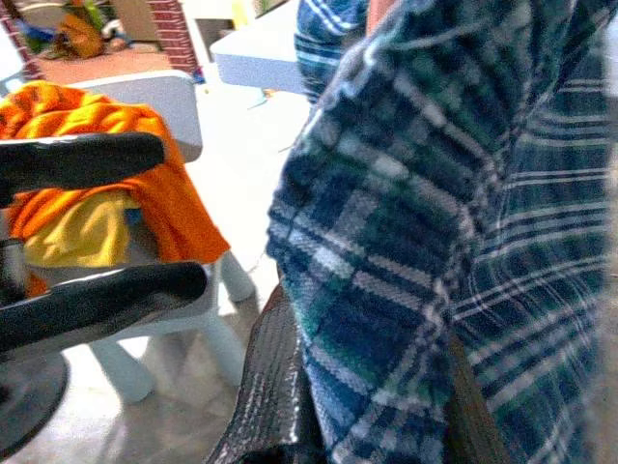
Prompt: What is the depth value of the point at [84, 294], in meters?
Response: around 0.132 m

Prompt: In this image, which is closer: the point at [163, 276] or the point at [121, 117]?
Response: the point at [163, 276]

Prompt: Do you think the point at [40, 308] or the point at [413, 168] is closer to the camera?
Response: the point at [413, 168]

